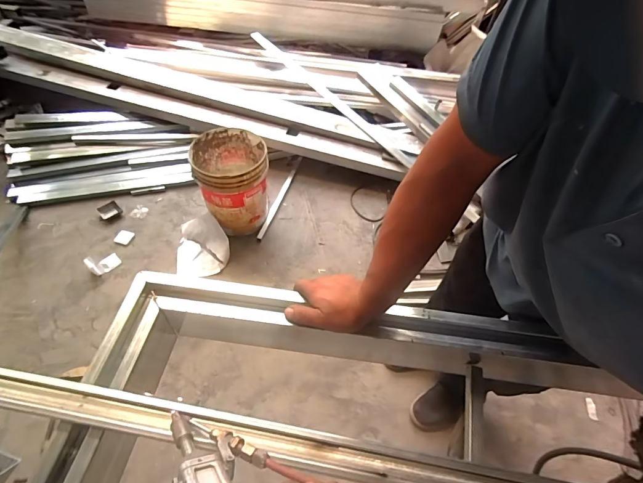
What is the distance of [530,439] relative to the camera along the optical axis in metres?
1.158

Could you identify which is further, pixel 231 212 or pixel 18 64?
pixel 18 64

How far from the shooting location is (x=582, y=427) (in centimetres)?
118.7

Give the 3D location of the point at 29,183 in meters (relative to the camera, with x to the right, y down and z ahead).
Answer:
(-1.478, -0.295, 1.752)

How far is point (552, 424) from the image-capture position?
3.902ft

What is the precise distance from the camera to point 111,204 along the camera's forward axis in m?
1.696

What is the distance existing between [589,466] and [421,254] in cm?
121.8

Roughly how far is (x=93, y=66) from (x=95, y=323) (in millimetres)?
1564

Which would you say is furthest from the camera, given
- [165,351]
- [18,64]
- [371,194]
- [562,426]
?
[18,64]

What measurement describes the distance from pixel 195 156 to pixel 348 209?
0.751m

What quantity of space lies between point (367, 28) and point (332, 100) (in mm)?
638

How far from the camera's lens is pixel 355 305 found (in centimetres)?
46.8

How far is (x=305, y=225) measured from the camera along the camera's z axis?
65.91 inches

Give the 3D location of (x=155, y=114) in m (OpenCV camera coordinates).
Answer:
(-0.937, -0.718, 1.952)

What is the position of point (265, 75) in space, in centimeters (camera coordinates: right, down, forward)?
(-35.4, -105.5, 219.7)

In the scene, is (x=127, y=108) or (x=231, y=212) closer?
(x=231, y=212)

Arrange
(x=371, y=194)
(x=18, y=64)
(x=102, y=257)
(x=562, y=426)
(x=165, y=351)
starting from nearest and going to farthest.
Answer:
1. (x=165, y=351)
2. (x=562, y=426)
3. (x=102, y=257)
4. (x=371, y=194)
5. (x=18, y=64)

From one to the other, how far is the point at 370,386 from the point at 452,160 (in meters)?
1.049

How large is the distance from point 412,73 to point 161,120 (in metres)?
1.565

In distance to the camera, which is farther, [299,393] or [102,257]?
[102,257]

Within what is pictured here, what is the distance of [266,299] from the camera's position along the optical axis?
0.534 m

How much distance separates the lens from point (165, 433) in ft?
1.299

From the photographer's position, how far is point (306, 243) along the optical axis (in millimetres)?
1598
